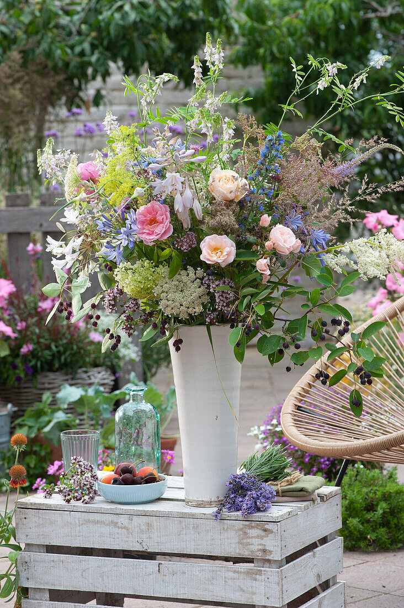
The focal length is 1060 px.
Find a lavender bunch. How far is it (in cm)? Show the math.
Location: (245, 496)
Edge pixels: (212, 514), (272, 488)
Apparent size = sqrt((272 - 212)**2 + (514 - 488)**2) = 65 px
Physical size ~ 12.7 cm
Depth = focal length * physical size / apparent size = 1060 * 12.7 / 65 = 207.1 cm
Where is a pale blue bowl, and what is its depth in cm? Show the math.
Location: (133, 492)
Edge pixels: (101, 494), (166, 489)
Apparent size = sqrt((166 - 101)**2 + (494 - 489)**2) = 65 px
Physical size ~ 13.2 cm
Depth = focal length * physical size / apparent size = 1060 * 13.2 / 65 = 215.3 cm
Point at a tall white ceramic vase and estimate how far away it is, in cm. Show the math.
Location: (207, 412)
Edge pixels: (203, 325), (208, 505)
Apparent size = sqrt((208 - 203)**2 + (505 - 325)**2) = 180 px
Physical size ~ 35.5 cm
Depth = focal length * physical size / apparent size = 1060 * 35.5 / 180 = 209.1 cm
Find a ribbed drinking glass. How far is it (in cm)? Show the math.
Location: (80, 445)
Edge pixels: (61, 444), (97, 447)
Apparent size = sqrt((97 - 61)**2 + (447 - 444)**2) = 36 px
Physical size ~ 8.4 cm
Depth = focal length * physical size / apparent size = 1060 * 8.4 / 36 = 247.3 cm
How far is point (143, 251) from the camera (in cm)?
205.2
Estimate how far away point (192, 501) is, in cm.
210.2
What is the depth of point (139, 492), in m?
2.14
